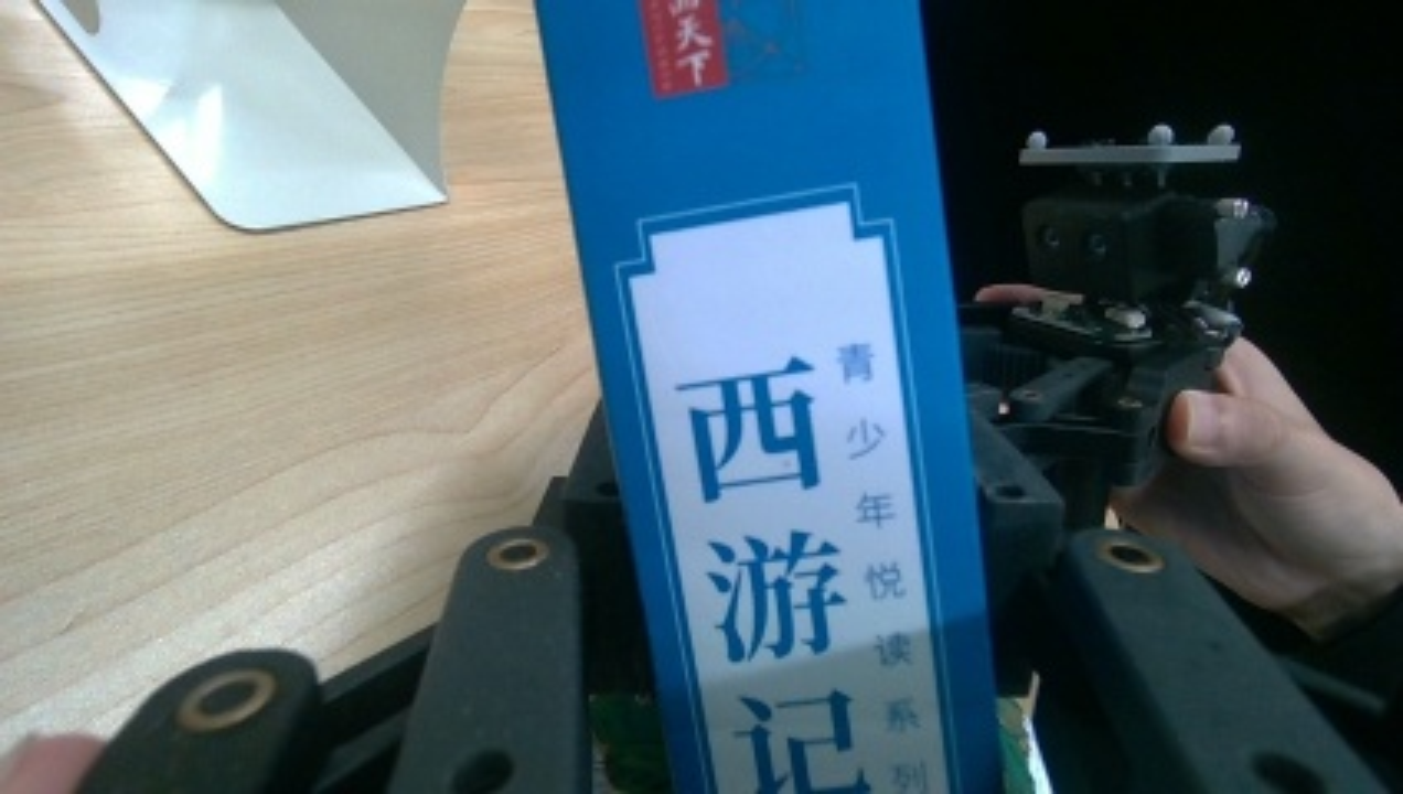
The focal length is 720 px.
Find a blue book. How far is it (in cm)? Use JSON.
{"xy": [746, 137], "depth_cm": 5.6}
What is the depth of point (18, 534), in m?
0.153
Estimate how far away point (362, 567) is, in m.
0.187
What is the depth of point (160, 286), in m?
0.203
